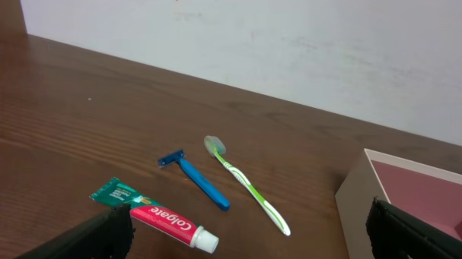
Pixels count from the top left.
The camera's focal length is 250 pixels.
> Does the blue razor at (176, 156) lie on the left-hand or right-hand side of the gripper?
That's left.
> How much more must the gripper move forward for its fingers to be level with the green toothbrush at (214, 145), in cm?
The green toothbrush at (214, 145): 26.2 centimeters.
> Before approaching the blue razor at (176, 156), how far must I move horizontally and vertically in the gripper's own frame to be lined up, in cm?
In the gripper frame, pointing the fingers straight at the blue razor at (176, 156) calls for a shift of 9.6 centimeters left and 11.7 centimeters down.
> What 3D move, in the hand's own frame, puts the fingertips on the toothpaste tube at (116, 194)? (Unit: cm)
The TCP reaches the toothpaste tube at (116, 194) after a tool-frame translation of 14.4 centimeters left, 11.5 centimeters down and 14.2 centimeters forward.
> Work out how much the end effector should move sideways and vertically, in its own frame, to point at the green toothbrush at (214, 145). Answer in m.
The alignment correction needed for the green toothbrush at (214, 145) in the tool frame is 0.049 meters left and 0.122 meters down.
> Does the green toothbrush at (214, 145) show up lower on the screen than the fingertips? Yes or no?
No.
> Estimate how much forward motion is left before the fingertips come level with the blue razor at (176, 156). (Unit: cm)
22.2 centimeters more.
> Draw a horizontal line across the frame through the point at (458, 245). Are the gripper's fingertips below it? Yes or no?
No.
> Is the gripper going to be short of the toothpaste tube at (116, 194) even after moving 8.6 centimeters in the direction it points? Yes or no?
Yes.
